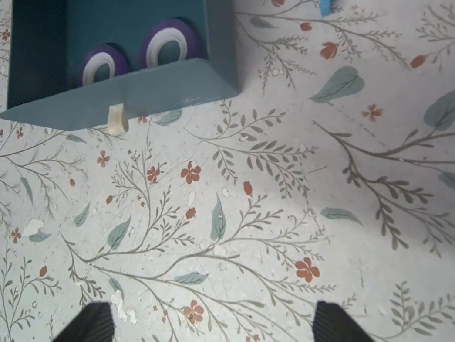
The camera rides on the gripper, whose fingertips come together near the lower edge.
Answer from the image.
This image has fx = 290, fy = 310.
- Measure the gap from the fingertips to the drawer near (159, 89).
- Looks like 14.7 cm.
